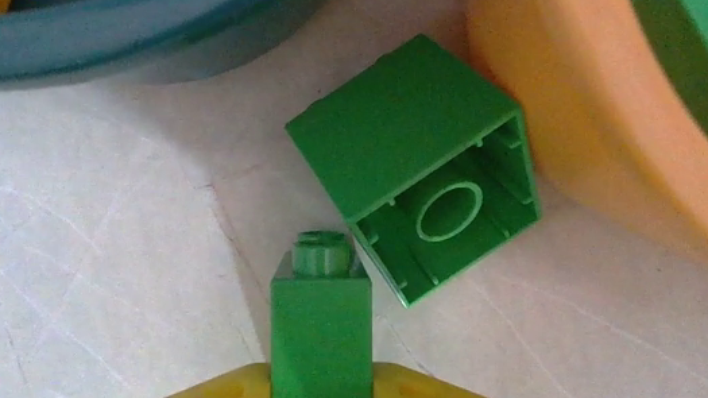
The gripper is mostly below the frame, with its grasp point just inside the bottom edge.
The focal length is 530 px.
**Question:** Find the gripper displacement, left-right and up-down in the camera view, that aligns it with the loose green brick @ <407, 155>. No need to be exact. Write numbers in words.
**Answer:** Right one centimetre and up four centimetres

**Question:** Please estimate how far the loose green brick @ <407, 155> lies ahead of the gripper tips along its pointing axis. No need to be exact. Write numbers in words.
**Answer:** One centimetre

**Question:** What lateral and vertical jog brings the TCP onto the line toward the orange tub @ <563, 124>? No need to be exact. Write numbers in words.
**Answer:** Right three centimetres and up five centimetres

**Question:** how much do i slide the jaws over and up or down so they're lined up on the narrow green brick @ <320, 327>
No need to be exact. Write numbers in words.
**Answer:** Left zero centimetres and up two centimetres

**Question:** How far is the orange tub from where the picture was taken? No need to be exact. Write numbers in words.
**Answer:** Seven centimetres

